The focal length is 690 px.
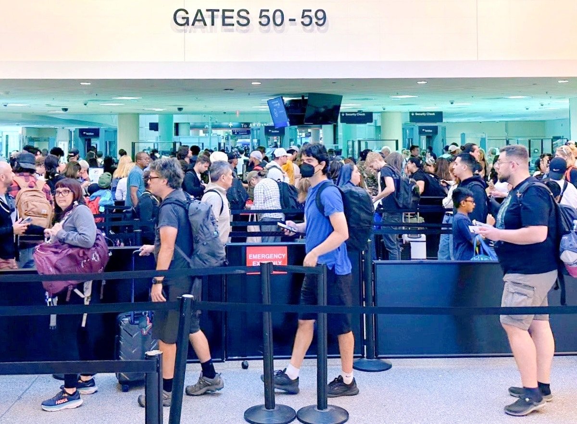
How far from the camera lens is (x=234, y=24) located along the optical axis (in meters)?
16.9

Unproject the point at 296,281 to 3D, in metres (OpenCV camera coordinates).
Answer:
(0.08, 0.66, 6.54)

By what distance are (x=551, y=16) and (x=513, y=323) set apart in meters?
14.2

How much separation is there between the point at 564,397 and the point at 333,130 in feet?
77.3

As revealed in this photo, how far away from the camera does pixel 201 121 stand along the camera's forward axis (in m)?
39.0

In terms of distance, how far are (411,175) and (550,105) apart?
19461 mm

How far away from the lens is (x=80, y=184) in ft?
18.8

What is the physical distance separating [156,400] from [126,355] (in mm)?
2704

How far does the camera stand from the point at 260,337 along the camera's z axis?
21.4 feet

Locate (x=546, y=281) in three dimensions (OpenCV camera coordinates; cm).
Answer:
(188, 51, 503)

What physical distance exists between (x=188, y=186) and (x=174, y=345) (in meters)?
5.52

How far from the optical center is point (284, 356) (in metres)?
6.54

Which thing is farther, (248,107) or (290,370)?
(248,107)

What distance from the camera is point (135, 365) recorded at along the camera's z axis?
3.08 meters

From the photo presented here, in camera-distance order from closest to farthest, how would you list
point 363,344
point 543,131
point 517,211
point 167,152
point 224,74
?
point 517,211 → point 363,344 → point 224,74 → point 167,152 → point 543,131

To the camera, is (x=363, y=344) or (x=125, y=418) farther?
(x=363, y=344)

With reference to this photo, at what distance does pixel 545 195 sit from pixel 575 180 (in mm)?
4573

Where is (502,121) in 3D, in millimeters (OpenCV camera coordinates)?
(15103, -6357, 48688)

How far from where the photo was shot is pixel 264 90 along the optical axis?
2053 cm

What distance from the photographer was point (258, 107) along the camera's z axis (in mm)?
29969

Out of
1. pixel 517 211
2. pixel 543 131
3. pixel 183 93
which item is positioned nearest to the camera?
pixel 517 211

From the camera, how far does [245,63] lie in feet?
54.3

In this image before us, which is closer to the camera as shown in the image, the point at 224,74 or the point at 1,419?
the point at 1,419
